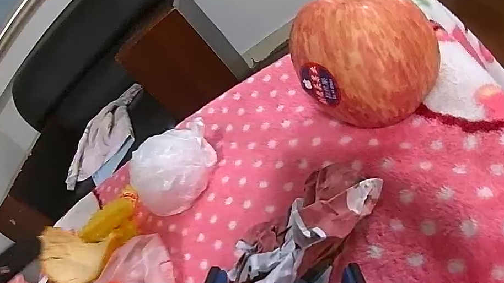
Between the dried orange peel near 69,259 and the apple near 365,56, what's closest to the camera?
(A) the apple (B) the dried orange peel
(A)

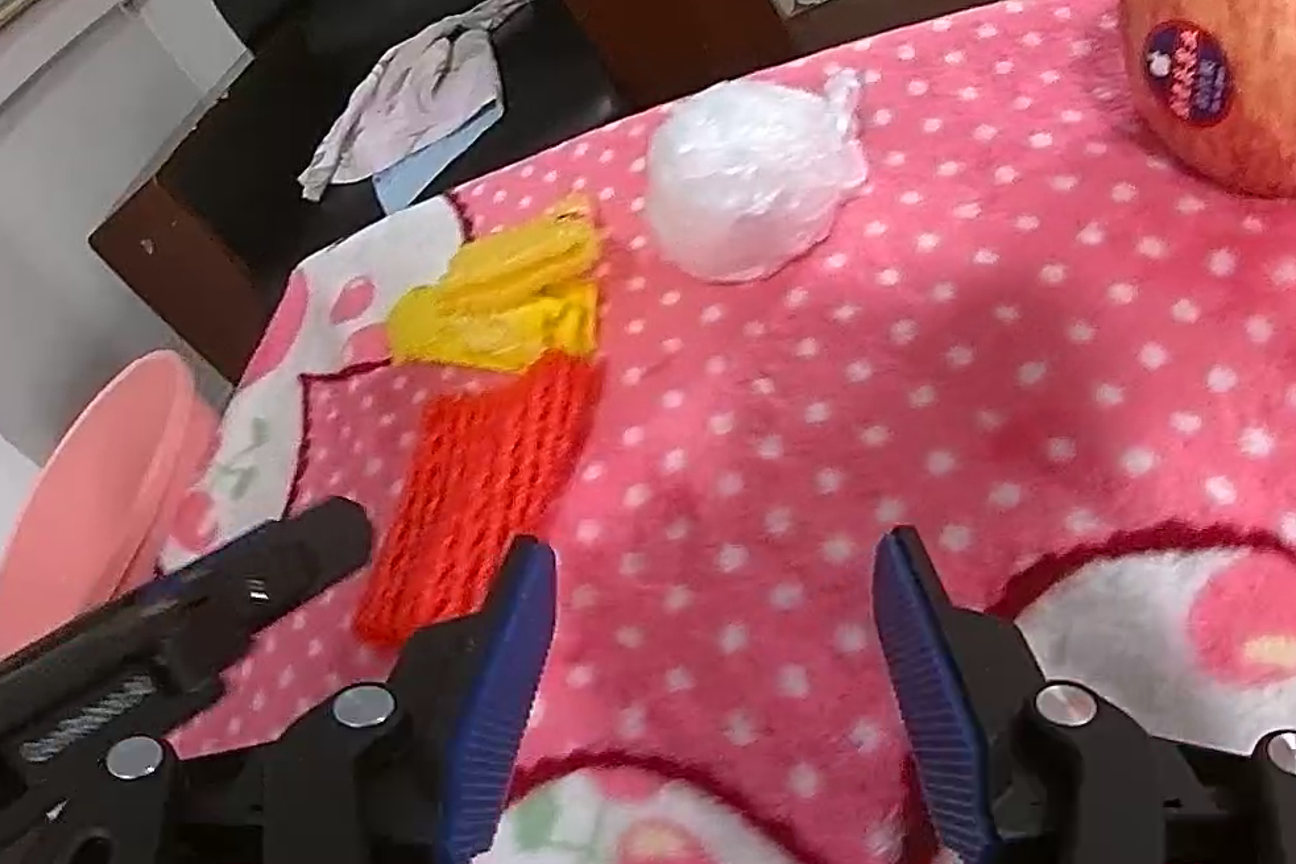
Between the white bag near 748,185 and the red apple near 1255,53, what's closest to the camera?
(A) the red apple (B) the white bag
(A)

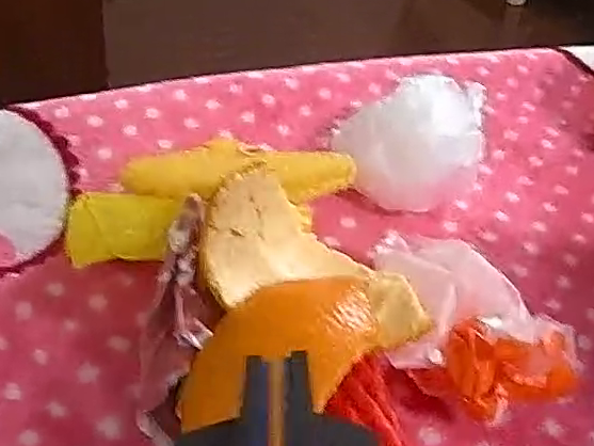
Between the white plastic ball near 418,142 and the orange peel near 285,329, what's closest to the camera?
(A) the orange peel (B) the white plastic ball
(A)

